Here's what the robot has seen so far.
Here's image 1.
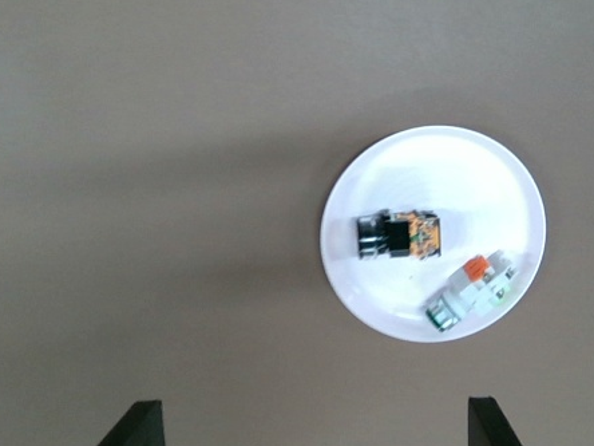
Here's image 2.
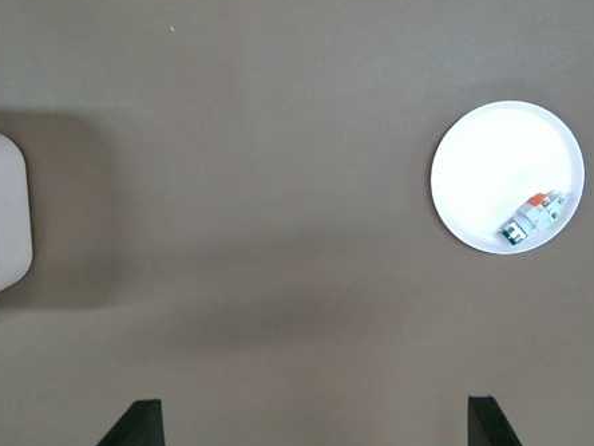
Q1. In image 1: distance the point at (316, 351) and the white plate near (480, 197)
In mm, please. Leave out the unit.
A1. 199

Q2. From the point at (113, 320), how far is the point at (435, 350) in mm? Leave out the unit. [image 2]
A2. 423

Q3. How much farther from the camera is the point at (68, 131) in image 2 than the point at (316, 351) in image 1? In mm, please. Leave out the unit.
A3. 203

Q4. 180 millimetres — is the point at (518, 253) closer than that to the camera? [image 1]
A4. No.

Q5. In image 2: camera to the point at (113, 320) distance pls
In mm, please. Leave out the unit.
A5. 704

